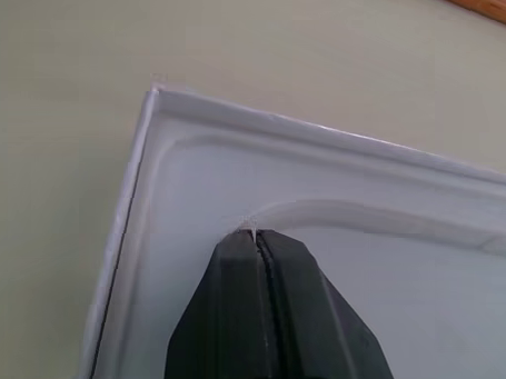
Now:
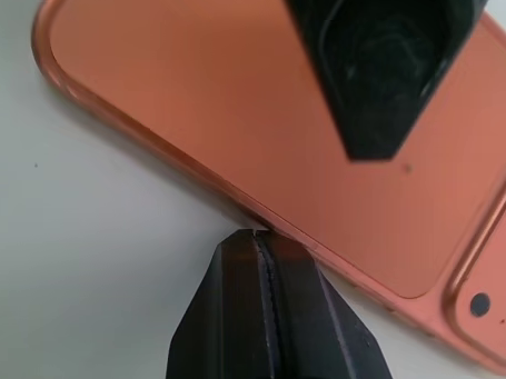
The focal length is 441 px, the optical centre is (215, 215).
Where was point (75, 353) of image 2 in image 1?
[240, 5]
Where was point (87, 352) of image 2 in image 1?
[246, 5]
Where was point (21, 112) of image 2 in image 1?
out of view
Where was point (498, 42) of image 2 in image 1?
out of view
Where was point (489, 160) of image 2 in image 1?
out of view
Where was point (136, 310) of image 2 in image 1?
out of view
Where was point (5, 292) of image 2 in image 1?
out of view
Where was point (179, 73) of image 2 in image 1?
out of view
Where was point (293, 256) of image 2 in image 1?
on the gripper
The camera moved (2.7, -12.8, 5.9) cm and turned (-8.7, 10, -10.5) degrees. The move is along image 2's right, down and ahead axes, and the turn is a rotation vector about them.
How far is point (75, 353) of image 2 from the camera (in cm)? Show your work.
Same point in image 1: (240, 5)
Lens distortion: small
With the camera's turn undone = (240, 5) rotated by (8.7, -10, 10.5) degrees = (210, -82)
Disparity in y = -82 - 353 = -435 px
Pixels from centre = -82 - 215 = -297 px
Depth = (focal length * move down - pixels from centre * move ahead) / disparity = (441 * (-12.8) - (-297) * 5.9) / (-435) = (-5644.8 - (-1752.3)) / (-435) = -3892.5 / (-435) = 8.9 cm
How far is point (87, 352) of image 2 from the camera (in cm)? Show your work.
Same point in image 1: (246, 5)
Lens distortion: small
With the camera's turn undone = (246, 5) rotated by (8.7, -10, 10.5) degrees = (216, -80)
Disparity in y = -80 - 352 = -432 px
Pixels from centre = -80 - 215 = -295 px
Depth = (focal length * move down - pixels from centre * move ahead) / disparity = (441 * (-12.8) - (-295) * 5.9) / (-432) = (-5644.8 - (-1740.5)) / (-432) = -3904.3 / (-432) = 9.0 cm
